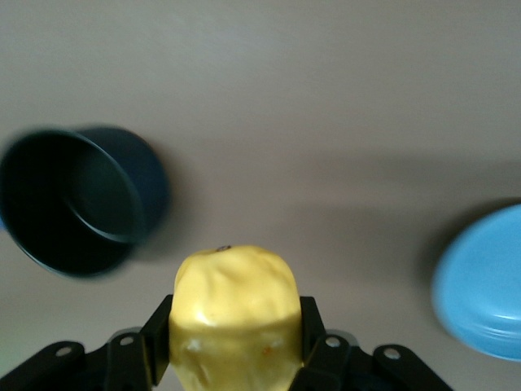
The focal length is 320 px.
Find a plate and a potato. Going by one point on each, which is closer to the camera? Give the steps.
Plate: pixel (482, 284), depth ~ 35.8 cm
Potato: pixel (238, 318), depth ~ 12.1 cm
Comparison: 12.1 < 35.8
Closer: potato
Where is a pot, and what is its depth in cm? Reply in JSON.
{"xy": [78, 200], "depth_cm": 40.3}
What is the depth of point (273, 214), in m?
0.382
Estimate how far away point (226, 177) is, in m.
0.377
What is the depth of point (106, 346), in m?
0.118
